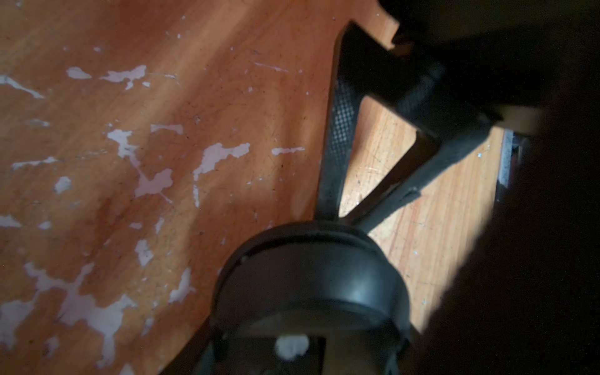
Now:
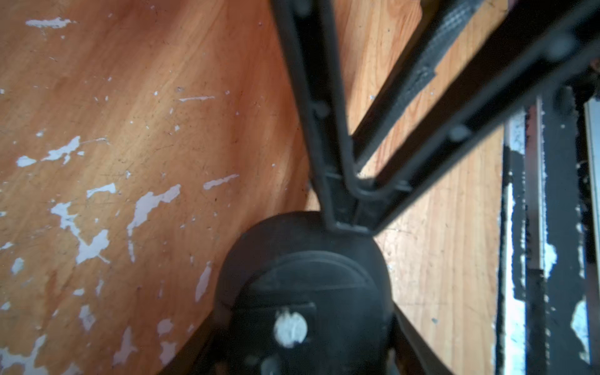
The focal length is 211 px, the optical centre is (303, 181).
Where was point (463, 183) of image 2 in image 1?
[469, 199]
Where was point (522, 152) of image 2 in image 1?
[506, 186]
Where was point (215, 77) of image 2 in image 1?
[290, 53]
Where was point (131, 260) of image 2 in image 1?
[195, 204]
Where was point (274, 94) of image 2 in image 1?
hidden
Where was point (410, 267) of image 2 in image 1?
[429, 255]
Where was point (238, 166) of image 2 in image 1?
[304, 140]
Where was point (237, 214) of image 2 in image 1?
[300, 183]
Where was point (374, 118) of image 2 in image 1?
moved
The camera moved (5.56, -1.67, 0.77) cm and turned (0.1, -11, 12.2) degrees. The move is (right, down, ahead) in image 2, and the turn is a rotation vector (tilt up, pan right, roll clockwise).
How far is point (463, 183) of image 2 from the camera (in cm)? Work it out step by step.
Match in image 1: (469, 199)
Lens distortion: small
Without the rotation = (469, 199) rotated by (-0.1, 11, -12.2) degrees = (547, 155)
Disparity in x = 547 − 463 = 84 px
Pixels from centre = 547 − 303 = 244 px
Depth = (focal length × move right − pixels from centre × move ahead) ÷ disparity = (211 × 5.56 − 244 × 0.77) ÷ 84 = (1173.16 − 187.88) ÷ 84 = 985.28 ÷ 84 = 11.7 cm
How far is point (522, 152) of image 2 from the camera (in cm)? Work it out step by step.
Match in image 1: (506, 186)
Lens distortion: small
Without the rotation = (506, 186) rotated by (-0.1, 11, -12.2) degrees = (598, 129)
Disparity in x = 598 − 522 = 76 px
Pixels from centre = 598 − 303 = 295 px
Depth = (focal length × move right − pixels from centre × move ahead) ÷ disparity = (211 × 5.56 − 295 × 0.77) ÷ 76 = (1173.16 − 227.15) ÷ 76 = 946.01 ÷ 76 = 12.4 cm
